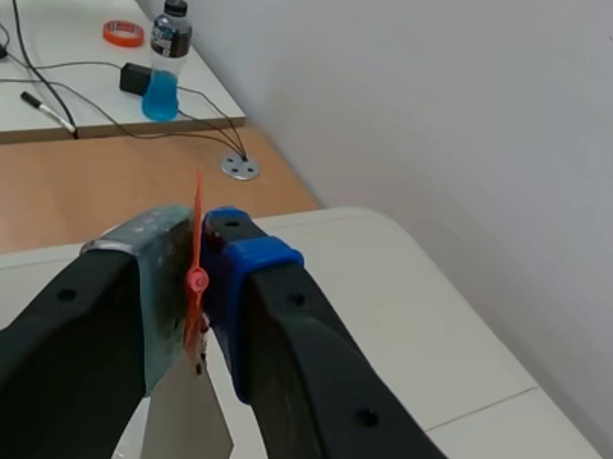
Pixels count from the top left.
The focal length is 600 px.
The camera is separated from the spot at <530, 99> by 27.6 in.
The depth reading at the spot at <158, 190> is 38.0 in.
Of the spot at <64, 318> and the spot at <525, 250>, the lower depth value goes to the spot at <64, 318>.
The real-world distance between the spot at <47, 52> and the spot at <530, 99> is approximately 37.1 in.
